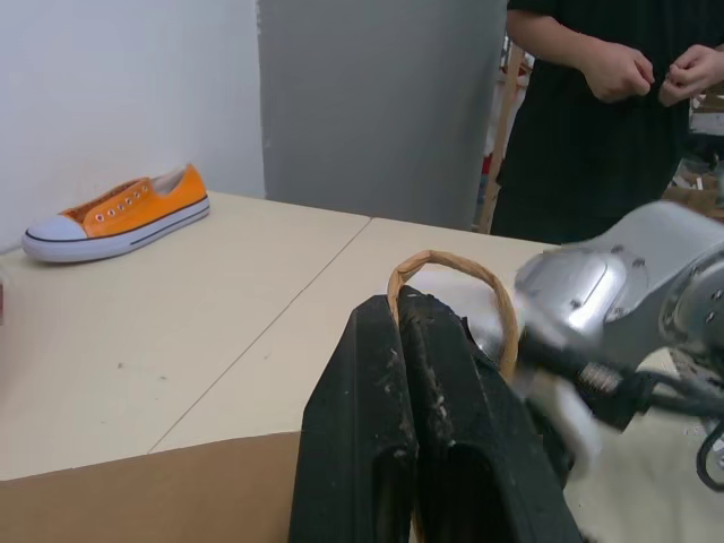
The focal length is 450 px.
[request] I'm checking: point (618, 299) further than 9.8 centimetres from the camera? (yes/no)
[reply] yes
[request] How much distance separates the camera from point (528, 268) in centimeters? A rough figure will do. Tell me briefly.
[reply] About 24 centimetres from the camera.
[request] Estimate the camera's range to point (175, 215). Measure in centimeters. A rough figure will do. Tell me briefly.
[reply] 68 centimetres or so.
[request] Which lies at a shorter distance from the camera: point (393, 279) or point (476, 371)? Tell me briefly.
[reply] Point (476, 371), I think.
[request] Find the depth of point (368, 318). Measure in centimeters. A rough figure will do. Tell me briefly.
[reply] Depth: 8 centimetres.
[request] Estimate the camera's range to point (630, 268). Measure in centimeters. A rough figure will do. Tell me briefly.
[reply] About 21 centimetres.
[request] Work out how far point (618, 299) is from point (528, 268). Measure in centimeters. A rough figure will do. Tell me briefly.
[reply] roughly 5 centimetres
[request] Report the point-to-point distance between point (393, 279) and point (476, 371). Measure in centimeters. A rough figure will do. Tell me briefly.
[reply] About 4 centimetres, straight-line.
